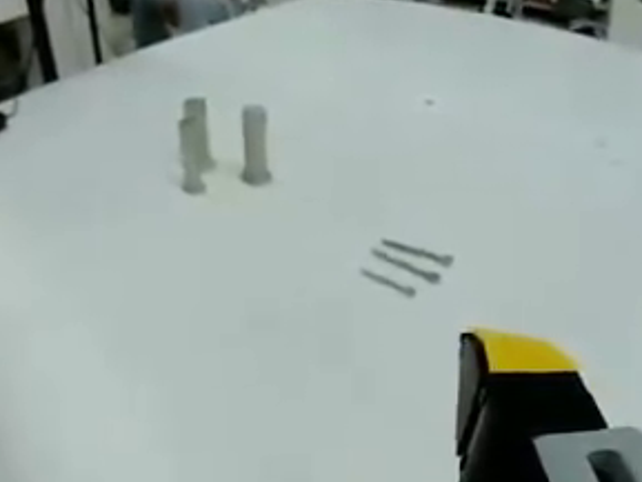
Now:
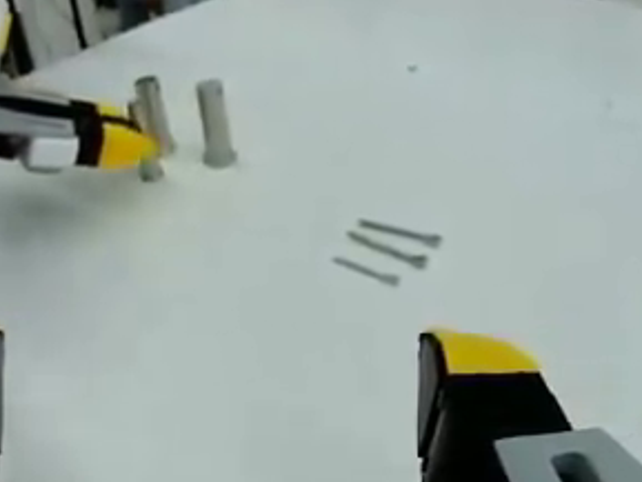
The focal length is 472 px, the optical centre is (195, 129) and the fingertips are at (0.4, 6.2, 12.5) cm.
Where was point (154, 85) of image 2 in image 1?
[201, 106]
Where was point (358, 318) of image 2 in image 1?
[382, 323]
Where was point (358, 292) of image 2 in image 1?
[381, 304]
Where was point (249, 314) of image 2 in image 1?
[288, 316]
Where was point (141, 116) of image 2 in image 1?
[185, 133]
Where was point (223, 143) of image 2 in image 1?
[260, 163]
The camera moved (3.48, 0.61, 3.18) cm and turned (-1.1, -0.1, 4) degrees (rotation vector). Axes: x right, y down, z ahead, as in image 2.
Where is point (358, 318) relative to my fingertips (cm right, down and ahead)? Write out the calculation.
Match in image 1: (382, 323)
Lens distortion: too large to triangulate
Depth by eye ≈ 21.1 cm
Right of the camera ≈ 8.1 cm
Down from the camera ≈ 9.4 cm
Offset = (right, down, depth) - fingertips = (8.1, 9.4, 21.1) - (0.4, 6.2, 12.5) = (7.7, 3.2, 8.6) cm
Would closing now pinch that exact spot? no
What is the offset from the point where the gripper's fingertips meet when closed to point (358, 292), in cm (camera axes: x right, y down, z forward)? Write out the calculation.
Match in image 1: (381, 304)
Lens distortion: too large to triangulate
Depth by eye ≈ 22.6 cm
Right of the camera ≈ 8.5 cm
Down from the camera ≈ 8.5 cm
Offset = (right, down, depth) - fingertips = (8.5, 8.5, 22.6) - (0.4, 6.2, 12.5) = (8.1, 2.3, 10.1) cm
Would closing now pinch that exact spot? no
